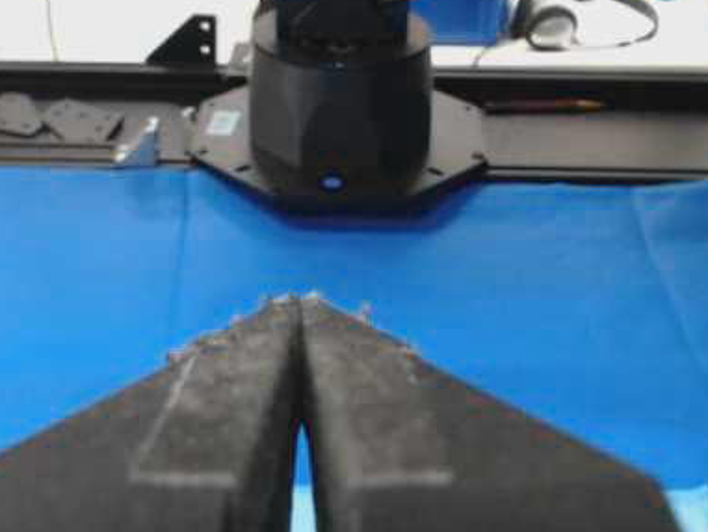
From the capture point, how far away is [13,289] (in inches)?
25.83

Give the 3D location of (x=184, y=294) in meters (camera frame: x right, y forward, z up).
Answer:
(-0.092, 0.652, -0.016)

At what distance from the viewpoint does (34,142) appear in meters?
0.795

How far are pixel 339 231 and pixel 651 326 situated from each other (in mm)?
186

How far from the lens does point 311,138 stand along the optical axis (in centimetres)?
68.5

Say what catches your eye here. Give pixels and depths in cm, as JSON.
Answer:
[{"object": "towel", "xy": [707, 521], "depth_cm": 52.6}]

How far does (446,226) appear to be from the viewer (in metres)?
0.718

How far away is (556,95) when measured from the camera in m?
0.843

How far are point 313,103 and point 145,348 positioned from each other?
6.60 inches

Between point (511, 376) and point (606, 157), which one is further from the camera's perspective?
point (606, 157)

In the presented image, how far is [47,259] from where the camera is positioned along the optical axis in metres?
0.681

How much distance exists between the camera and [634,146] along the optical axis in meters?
0.793

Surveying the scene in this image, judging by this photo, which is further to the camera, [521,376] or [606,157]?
[606,157]

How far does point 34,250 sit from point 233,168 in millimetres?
126

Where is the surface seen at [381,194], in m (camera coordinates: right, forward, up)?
(0.016, 0.693, 0.041)

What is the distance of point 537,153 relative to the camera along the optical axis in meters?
0.779

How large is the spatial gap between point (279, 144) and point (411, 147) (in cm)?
7.7
